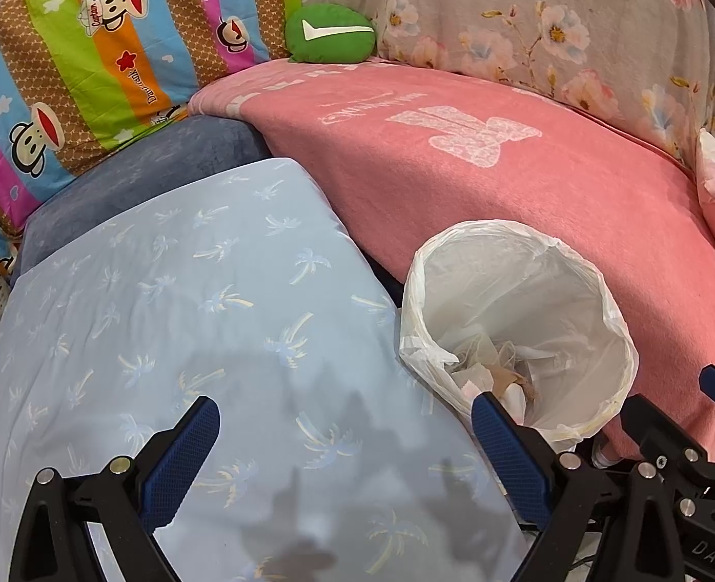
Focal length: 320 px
> Estimate the camera's range to the spot at pixel <153, 426>.
0.206 metres
> Estimate the camera's range to the spot at pixel <103, 136>.
0.646 metres
> Estimate the camera's range to the spot at pixel <170, 418>.
0.212 metres
